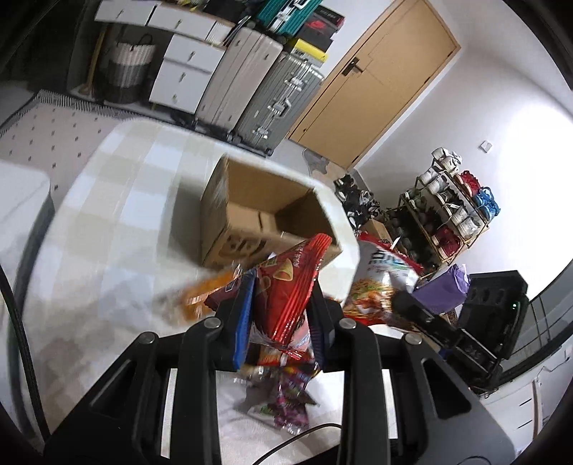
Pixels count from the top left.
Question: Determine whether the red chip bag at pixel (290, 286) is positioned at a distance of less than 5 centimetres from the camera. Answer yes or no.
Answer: No

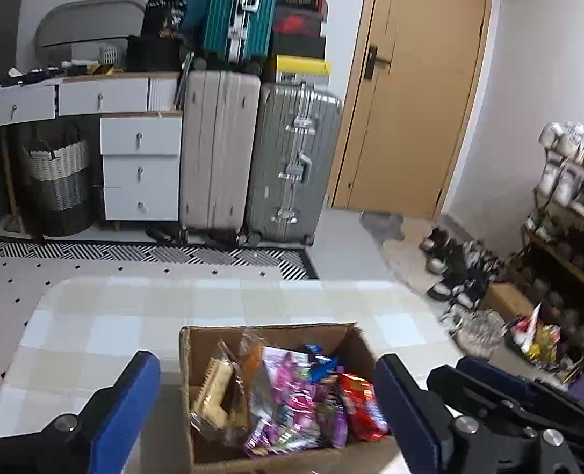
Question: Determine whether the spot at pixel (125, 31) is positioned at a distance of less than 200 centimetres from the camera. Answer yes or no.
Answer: Yes

